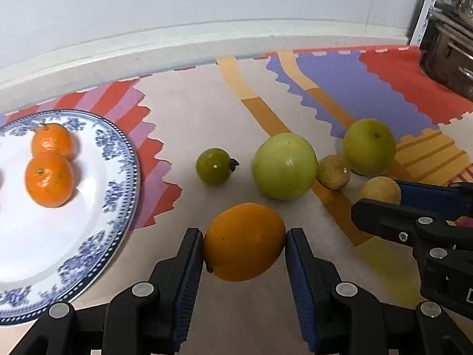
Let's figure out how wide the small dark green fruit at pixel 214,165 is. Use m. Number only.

0.028

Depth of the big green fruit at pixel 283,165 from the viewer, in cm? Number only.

19.7

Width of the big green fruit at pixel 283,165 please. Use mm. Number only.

49

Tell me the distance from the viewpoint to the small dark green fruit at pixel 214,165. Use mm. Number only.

209

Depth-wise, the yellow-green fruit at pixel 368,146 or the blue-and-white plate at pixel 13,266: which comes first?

blue-and-white plate

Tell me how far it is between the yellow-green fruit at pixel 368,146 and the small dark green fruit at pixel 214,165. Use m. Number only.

0.124

